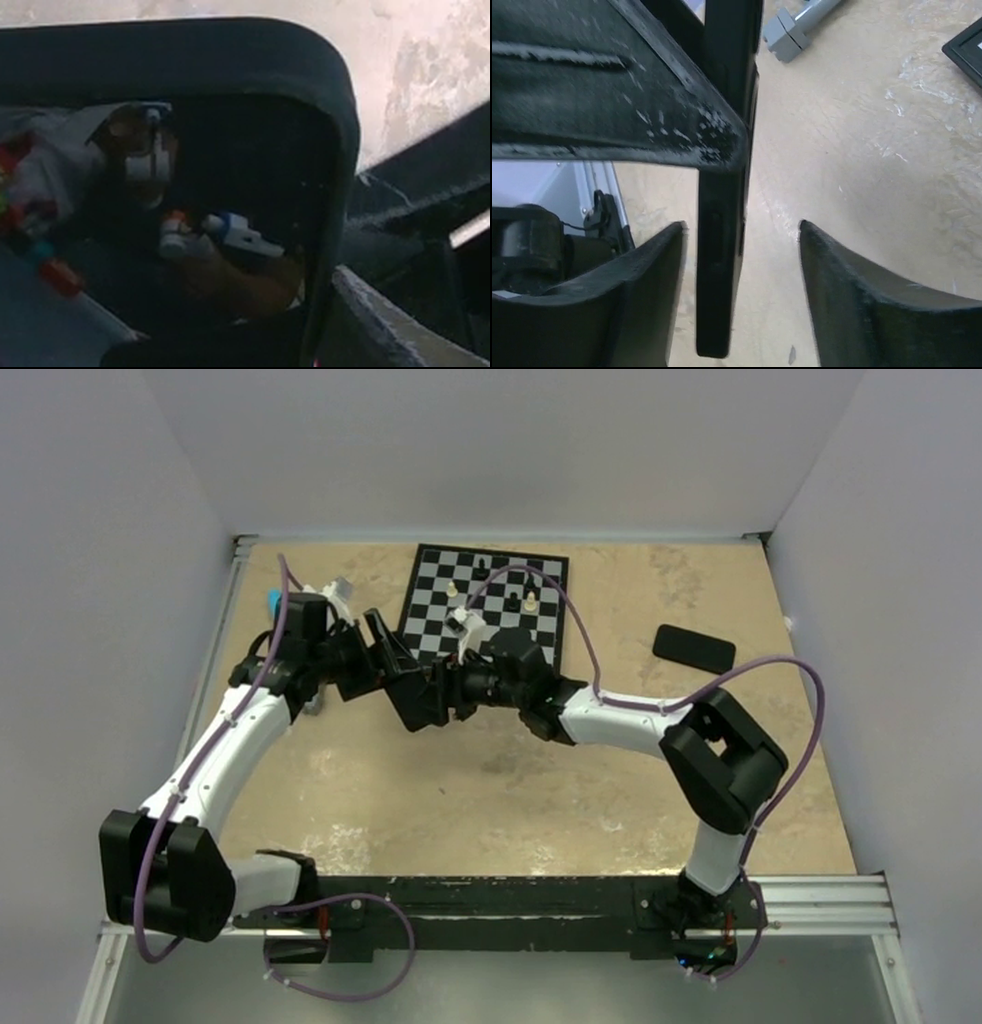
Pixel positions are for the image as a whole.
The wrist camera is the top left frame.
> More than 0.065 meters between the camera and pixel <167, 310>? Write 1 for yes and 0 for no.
1
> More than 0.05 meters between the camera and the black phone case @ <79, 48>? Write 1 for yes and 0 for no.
1
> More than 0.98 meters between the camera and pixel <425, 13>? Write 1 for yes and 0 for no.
0
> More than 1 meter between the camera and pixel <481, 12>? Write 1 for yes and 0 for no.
0
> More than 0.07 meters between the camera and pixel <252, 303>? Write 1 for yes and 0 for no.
1
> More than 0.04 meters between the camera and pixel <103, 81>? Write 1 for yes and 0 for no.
1
